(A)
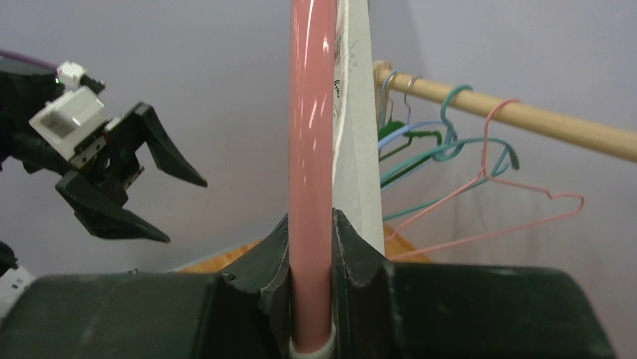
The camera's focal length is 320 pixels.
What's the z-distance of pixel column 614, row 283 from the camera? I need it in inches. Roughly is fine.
22 in
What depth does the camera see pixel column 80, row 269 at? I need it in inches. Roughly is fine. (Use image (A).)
32 in
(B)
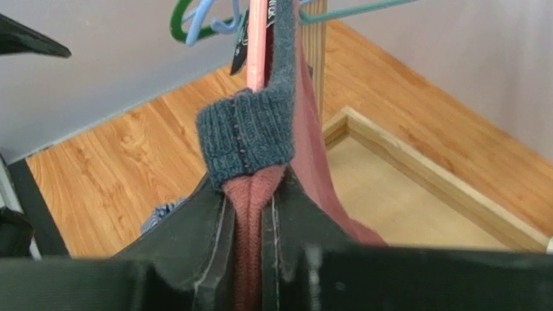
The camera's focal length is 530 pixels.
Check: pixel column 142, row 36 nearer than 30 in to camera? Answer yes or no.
No
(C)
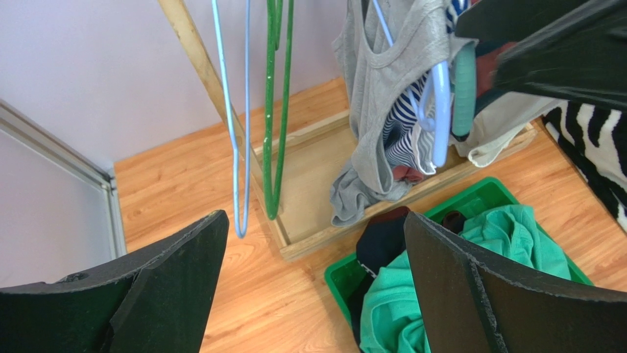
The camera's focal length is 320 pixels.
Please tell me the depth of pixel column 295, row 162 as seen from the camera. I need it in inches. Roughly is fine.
28 in
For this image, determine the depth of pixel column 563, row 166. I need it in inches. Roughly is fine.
26 in
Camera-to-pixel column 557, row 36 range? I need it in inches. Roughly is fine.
4 in
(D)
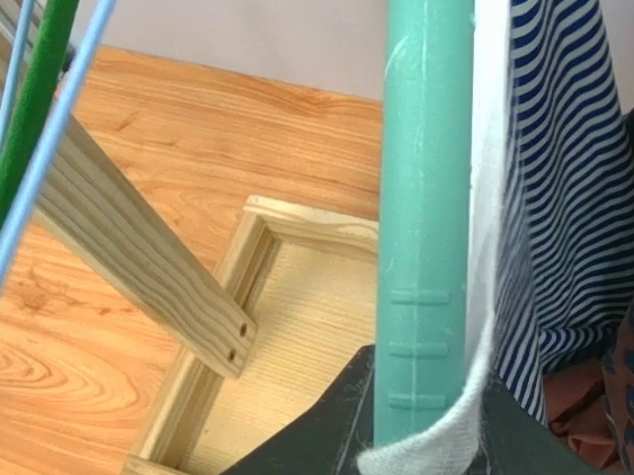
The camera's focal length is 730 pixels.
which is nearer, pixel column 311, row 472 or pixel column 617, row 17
Pixel column 311, row 472
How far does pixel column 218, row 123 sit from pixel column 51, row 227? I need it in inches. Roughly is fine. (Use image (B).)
31 in
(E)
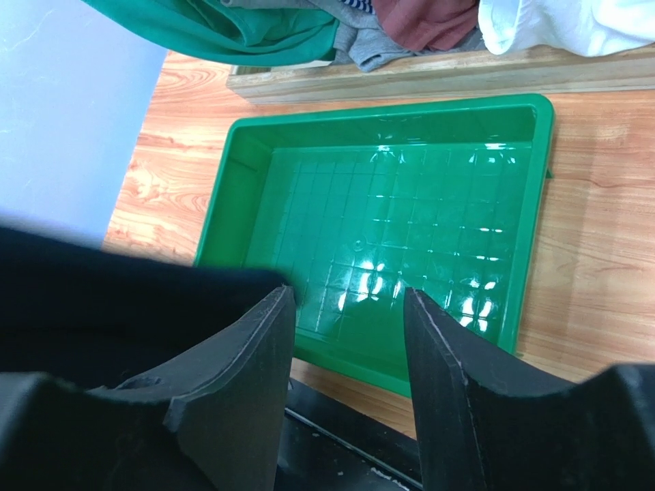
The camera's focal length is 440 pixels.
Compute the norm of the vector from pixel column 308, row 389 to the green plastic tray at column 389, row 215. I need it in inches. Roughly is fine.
8 in
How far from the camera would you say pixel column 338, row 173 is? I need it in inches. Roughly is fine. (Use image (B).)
34 in
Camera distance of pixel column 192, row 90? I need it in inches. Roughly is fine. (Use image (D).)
29 in
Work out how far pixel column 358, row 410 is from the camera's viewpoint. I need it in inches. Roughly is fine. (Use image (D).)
4 in
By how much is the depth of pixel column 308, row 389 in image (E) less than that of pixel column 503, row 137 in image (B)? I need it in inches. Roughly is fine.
18 in
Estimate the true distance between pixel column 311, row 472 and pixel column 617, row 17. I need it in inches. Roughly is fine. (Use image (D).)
19 in
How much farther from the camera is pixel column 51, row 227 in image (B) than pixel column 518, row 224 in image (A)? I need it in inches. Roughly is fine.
5 in
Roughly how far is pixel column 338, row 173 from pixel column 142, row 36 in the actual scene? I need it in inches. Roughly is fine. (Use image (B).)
18 in
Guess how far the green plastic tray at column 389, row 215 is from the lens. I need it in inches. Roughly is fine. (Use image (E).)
18 in
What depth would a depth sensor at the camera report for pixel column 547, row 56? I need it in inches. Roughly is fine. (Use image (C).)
5 in
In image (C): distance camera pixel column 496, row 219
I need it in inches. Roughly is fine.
20 in
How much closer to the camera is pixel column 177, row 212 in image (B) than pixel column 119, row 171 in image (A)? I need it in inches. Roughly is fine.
11 in
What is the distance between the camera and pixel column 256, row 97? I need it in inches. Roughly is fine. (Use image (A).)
34 in
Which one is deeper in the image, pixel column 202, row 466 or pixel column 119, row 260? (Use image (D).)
Pixel column 202, row 466
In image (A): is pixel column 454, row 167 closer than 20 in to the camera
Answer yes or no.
No
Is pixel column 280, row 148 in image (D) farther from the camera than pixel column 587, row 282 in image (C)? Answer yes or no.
Yes
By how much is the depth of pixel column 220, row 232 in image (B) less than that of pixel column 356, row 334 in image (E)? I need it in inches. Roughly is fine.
14 in
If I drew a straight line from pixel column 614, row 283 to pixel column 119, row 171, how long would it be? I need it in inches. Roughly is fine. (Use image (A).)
32 in
